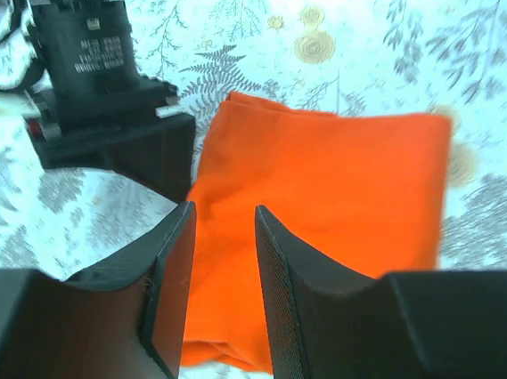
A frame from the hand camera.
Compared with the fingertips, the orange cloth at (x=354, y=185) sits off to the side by 0.101 m right.
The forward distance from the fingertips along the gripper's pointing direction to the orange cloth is 0.083 m.
